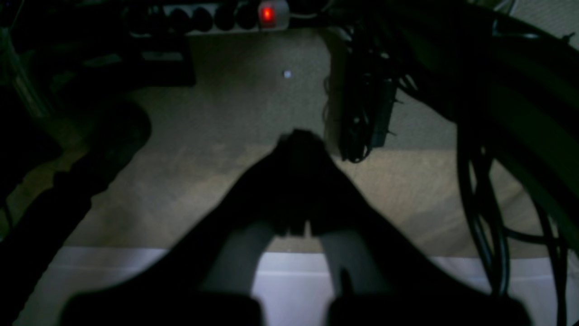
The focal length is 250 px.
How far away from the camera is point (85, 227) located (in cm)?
106.9

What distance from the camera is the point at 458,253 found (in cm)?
114.0

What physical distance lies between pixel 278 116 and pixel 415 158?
47.2cm

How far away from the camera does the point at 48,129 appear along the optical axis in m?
0.76

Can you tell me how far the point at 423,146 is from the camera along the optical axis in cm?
78.1

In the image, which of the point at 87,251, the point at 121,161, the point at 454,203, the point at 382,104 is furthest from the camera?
the point at 87,251

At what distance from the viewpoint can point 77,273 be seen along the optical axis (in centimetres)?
108.8

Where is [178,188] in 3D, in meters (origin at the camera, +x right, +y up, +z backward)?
(-0.425, -0.084, -0.901)

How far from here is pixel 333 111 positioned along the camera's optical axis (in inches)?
27.39

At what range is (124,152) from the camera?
0.73 m

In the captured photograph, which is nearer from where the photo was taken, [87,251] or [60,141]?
[60,141]

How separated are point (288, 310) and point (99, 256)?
3.018ft

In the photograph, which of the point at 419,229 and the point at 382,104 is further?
the point at 419,229

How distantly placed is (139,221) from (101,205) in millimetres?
153

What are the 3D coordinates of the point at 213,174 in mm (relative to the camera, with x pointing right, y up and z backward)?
(-282, -32, -857)

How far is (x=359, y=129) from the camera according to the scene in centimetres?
67.9

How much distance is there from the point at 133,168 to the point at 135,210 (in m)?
0.24

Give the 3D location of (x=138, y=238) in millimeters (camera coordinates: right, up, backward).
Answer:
(-711, -333, -1112)

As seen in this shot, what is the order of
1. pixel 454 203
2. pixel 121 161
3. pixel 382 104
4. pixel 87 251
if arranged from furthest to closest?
pixel 87 251
pixel 454 203
pixel 121 161
pixel 382 104

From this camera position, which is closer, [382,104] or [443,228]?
[382,104]

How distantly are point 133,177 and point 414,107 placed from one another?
0.96 metres

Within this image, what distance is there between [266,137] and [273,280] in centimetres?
75.2

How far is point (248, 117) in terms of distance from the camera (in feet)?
2.36
